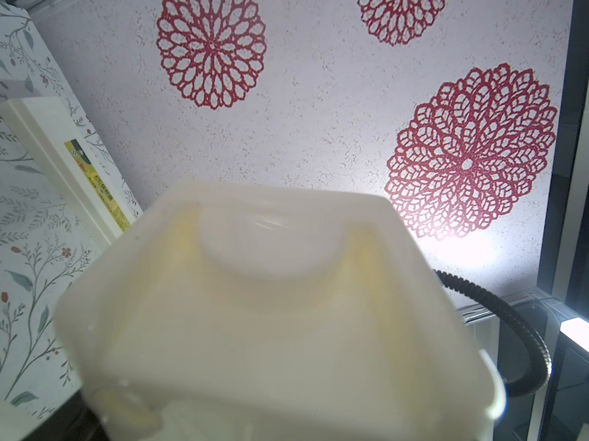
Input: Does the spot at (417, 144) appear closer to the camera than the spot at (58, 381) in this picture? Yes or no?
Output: No
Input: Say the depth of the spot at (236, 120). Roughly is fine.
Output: Maybe 53 centimeters.
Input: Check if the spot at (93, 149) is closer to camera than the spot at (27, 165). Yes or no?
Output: No
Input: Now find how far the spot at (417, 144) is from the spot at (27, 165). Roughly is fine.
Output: It comes to 72 centimeters.
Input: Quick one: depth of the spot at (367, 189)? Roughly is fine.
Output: It's 64 centimeters away.
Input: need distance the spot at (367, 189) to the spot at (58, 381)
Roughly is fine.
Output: Close to 64 centimeters.
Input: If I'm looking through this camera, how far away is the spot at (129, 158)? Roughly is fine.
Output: Maybe 51 centimeters.
